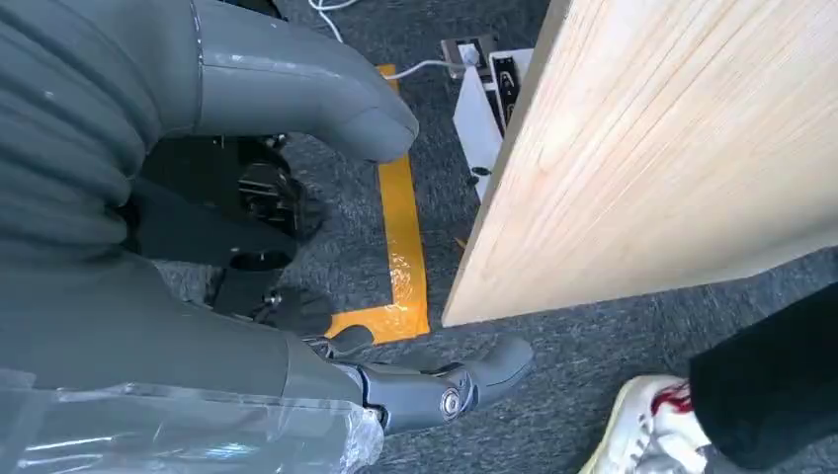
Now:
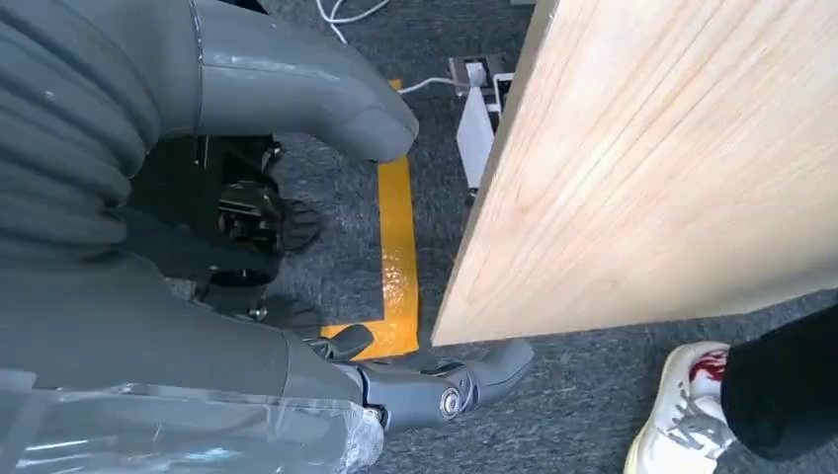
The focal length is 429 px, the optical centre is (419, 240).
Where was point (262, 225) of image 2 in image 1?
[279, 205]
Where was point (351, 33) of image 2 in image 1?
[341, 19]
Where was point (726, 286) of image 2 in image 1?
[732, 249]
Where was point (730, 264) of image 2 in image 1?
[738, 224]
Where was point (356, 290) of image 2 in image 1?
[363, 277]
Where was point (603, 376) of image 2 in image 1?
[613, 347]
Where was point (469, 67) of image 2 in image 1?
[462, 48]
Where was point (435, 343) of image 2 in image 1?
[446, 323]
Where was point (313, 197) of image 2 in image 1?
[315, 187]
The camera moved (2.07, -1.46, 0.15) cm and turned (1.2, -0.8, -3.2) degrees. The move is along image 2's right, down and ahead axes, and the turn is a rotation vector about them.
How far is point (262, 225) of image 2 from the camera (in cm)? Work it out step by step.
Match in image 1: (279, 205)
Lens distortion: small
With the camera's turn undone = (279, 205) rotated by (-1.2, 0.8, 3.2) degrees = (288, 207)
Disparity in x = 288 − 262 = 26 px
Pixels from centre = 288 − 419 = -131 px
Depth = (focal length × move right − pixels from centre × move ahead) ÷ disparity = (429 × 2.07 − (-131) × 0.15) ÷ 26 = (888.03 − (-19.65)) ÷ 26 = 907.68 ÷ 26 = 34.9 cm
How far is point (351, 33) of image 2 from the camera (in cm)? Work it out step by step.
Match in image 1: (341, 19)
Lens distortion: small
With the camera's turn undone = (341, 19) rotated by (-1.2, 0.8, 3.2) degrees = (360, 27)
Disparity in x = 360 − 351 = 9 px, too small to triangulate
Depth by eye ≈ 102.0 cm
